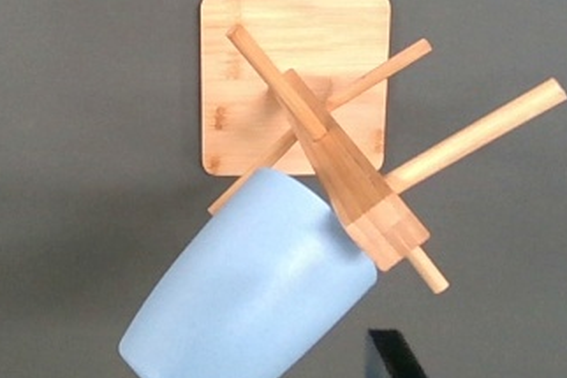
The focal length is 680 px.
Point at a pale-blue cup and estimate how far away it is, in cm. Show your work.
Pixel: (259, 285)
Edge pixels: (187, 246), (299, 358)
Apparent span = √((299 - 187)² + (358 - 246)²) = 158 px
Actual span ≈ 6.8 cm
Depth = focal length · actual span / apparent span = 680 · 6.8 / 158 = 29.3 cm
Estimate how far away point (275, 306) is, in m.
0.282
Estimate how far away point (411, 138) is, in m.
0.610
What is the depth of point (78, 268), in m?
0.636
